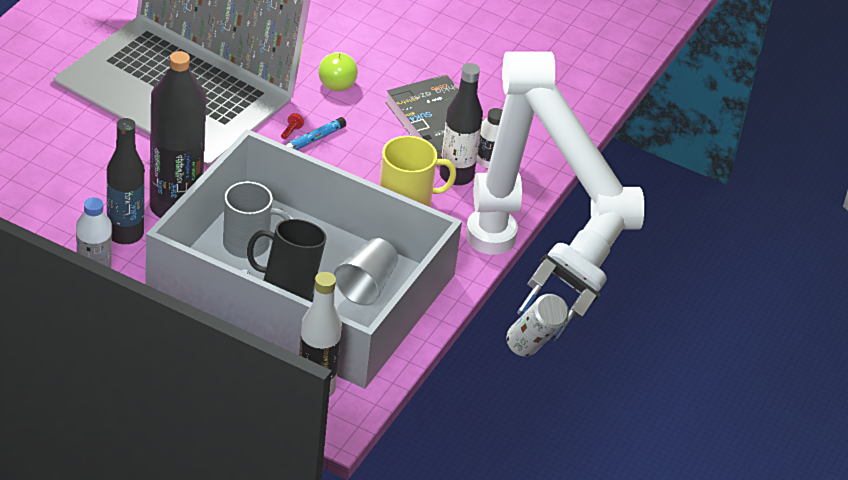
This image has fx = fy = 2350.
Prompt: From this vantage point, how far off is the bottle seen at (176, 134)?
[1] 3.7m [2] 1.7m
Response: [1] 3.7m

Prompt: Tell me the distance from the viewpoint to the cup seen at (366, 272).
[1] 1.3m [2] 6.3m [3] 3.7m [4] 2.2m
Response: [3] 3.7m

Prompt: How much distance lies between the mug seen at (413, 169) and the bottle seen at (176, 134), point to point?
[1] 0.9m [2] 0.4m [3] 1.8m
Response: [2] 0.4m

Prompt: ok so the mug seen at (413, 169) and the can seen at (537, 325), which one is further away from the camera in this shot
[1] the mug [2] the can
Response: [1] the mug

Prompt: Kindly provide the distance between the can seen at (537, 325) and the cup seen at (366, 272).
[1] 0.4m [2] 0.6m [3] 0.8m [4] 0.3m
Response: [1] 0.4m

Prompt: How far into the scene is the point at (165, 47), counting from the camera?
[1] 4.2m [2] 2.6m
Response: [1] 4.2m

Prompt: Which object has the greater depth, the point at (358, 197) or the point at (313, 390)?
[1] the point at (358, 197) [2] the point at (313, 390)
Response: [1] the point at (358, 197)

